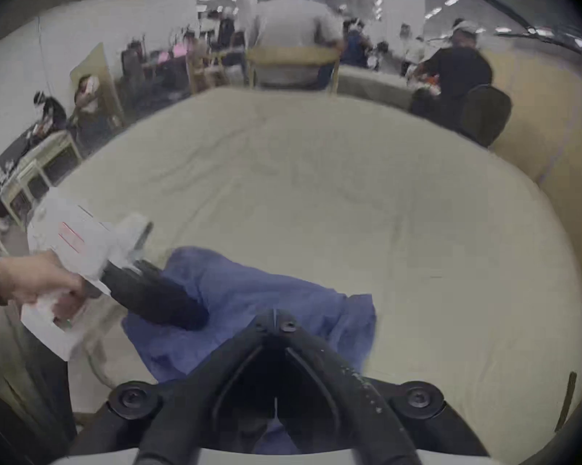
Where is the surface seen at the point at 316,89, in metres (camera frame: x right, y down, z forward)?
(0.160, -0.820, 0.994)

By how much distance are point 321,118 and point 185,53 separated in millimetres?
3563

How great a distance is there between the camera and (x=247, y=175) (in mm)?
391

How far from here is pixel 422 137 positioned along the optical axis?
22.49 inches

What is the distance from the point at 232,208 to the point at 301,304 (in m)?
0.214

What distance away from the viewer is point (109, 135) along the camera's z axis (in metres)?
1.913

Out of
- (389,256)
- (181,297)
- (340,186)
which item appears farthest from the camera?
(340,186)

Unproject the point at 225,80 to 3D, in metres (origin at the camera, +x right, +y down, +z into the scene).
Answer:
(-1.096, -2.600, 2.761)

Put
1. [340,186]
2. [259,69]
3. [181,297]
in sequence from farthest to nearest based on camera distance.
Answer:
[259,69], [340,186], [181,297]

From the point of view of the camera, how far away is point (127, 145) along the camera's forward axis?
0.524 meters

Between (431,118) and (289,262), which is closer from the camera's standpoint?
(289,262)

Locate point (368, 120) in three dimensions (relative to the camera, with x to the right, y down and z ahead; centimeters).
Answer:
(27.2, -38.1, 61.1)

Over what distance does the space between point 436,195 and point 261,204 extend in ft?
1.217

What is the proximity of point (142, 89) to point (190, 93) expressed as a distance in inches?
34.88

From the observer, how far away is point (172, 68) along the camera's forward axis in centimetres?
238.0

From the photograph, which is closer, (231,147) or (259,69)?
(231,147)

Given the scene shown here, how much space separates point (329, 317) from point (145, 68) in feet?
13.108

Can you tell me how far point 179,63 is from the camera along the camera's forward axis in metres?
2.375

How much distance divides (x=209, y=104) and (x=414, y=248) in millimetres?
904

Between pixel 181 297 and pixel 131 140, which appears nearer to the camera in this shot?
pixel 181 297

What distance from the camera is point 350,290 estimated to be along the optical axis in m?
0.248

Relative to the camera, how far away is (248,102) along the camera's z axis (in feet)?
2.364

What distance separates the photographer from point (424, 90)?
111.1cm
